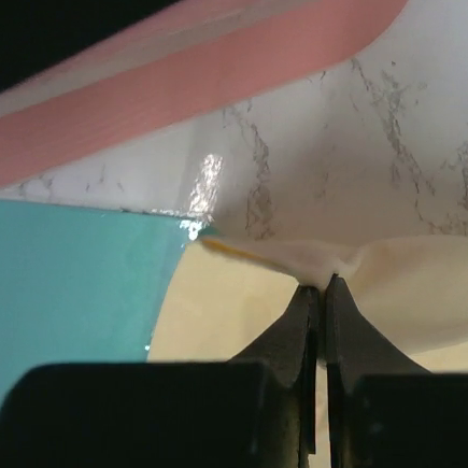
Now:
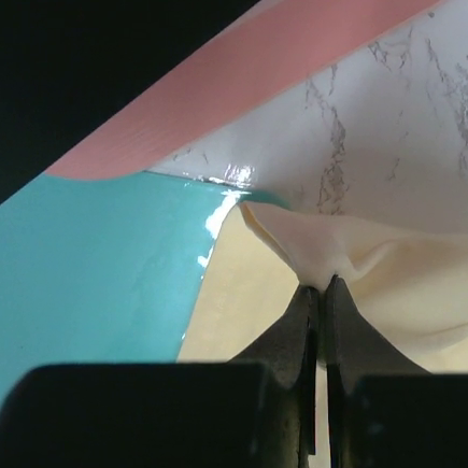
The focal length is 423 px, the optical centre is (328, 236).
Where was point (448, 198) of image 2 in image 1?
[383, 211]
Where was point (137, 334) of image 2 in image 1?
hidden
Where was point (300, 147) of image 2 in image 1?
[222, 169]
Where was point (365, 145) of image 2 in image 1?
[291, 163]
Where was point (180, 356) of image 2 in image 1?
hidden
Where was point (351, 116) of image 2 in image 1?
[273, 133]
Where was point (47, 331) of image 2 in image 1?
out of view
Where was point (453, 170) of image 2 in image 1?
[386, 182]
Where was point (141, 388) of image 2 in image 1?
on the gripper
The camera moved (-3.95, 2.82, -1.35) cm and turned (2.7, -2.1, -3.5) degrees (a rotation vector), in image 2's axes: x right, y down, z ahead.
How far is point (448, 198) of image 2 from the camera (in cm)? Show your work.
Same point in image 1: (383, 211)
Lens distortion: small
With the camera's turn undone = (383, 211) rotated by (-2.7, 2.1, 3.5) degrees = (400, 235)
Disparity in x = 400 - 448 = -48 px
Pixels from centre = 400 - 328 = 72 px
Depth = (focal length · move right - pixels from centre · move ahead) / disparity = (423 · (-3.95) - 72 · (-1.35)) / (-48) = (-1670.85 - (-97.2)) / (-48) = -1573.65 / (-48) = 32.8 cm
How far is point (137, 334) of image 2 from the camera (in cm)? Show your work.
Same point in image 1: hidden, so can't triangulate
Estimated depth ≈ 32.6 cm
